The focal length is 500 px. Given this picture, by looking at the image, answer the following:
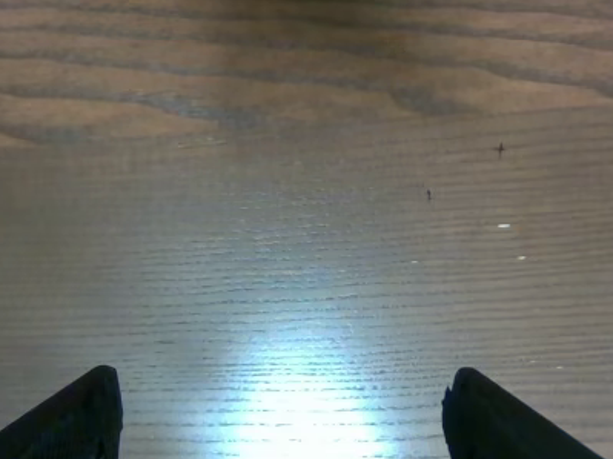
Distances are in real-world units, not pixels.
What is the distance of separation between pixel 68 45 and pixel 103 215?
7.7 cm

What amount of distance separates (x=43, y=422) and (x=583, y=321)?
0.244m

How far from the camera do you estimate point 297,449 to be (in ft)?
0.808

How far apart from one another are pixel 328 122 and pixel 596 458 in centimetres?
17.8

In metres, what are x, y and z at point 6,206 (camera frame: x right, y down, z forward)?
(-0.137, -0.010, 0.220)

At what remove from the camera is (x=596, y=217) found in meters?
0.237

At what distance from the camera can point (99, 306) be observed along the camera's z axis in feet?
0.753

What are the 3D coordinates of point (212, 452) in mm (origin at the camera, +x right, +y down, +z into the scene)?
(-46, 109, 244)

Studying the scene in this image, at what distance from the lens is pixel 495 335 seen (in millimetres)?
243

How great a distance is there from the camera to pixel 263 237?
0.229m

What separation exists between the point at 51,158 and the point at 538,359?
0.247m

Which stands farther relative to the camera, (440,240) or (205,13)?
(440,240)

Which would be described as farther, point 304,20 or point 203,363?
point 203,363

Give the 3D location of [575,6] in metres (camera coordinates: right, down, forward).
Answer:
(0.118, -0.098, 0.222)

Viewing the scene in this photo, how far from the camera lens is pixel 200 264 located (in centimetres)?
22.9

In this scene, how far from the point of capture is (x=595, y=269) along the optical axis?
241mm

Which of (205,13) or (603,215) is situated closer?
(205,13)

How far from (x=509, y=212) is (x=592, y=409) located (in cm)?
10.8

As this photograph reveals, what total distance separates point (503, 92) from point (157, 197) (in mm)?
162

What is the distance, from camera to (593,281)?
24.2 centimetres

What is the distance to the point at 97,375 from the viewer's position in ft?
0.281
